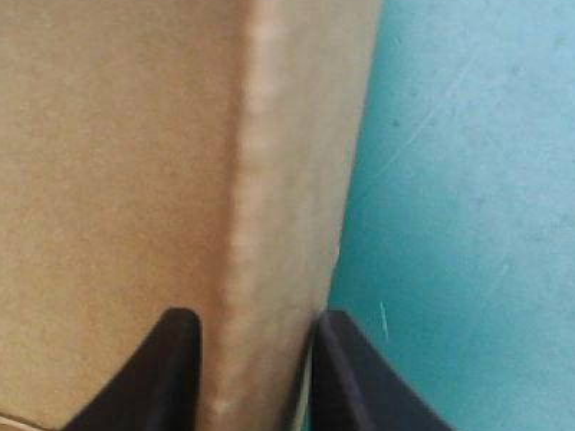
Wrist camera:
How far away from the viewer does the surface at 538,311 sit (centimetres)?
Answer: about 19.9 cm
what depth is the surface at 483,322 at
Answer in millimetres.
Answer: about 201 mm
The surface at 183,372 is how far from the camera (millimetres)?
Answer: about 99 mm
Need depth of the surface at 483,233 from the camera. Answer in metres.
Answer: about 0.200 m
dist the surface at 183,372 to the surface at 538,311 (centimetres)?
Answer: about 12.9 cm
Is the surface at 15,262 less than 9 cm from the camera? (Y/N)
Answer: N
